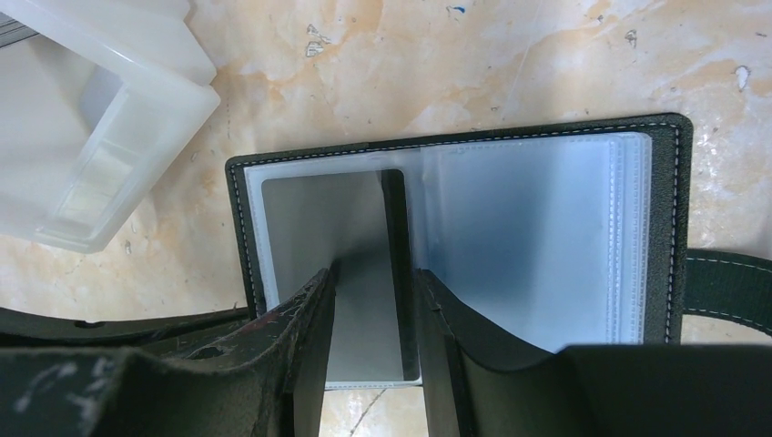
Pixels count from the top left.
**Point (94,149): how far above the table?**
It's 4.5cm up.

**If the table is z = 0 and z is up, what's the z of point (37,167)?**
It's 3.4cm up.

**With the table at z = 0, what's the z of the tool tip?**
I'd estimate 1.7cm.

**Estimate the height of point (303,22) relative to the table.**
It's 0.0cm up.

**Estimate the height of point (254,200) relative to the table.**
It's 1.7cm up.

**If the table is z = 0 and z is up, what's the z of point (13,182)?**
It's 4.7cm up.

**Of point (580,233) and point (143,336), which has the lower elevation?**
It's point (580,233).

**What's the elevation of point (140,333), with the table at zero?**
It's 5.7cm up.

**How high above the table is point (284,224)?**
Its height is 1.5cm.

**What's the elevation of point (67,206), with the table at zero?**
It's 4.3cm up.

